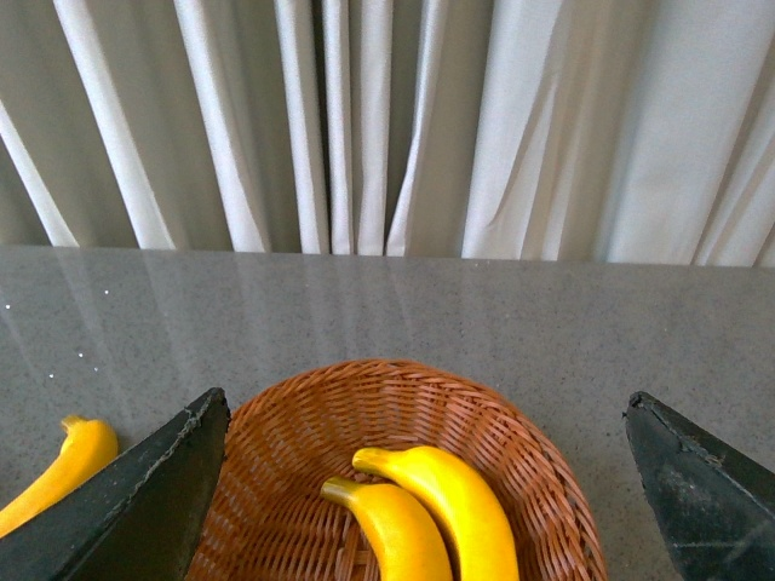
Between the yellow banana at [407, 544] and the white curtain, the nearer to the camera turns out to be the yellow banana.
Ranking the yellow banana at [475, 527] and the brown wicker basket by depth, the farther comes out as the brown wicker basket.
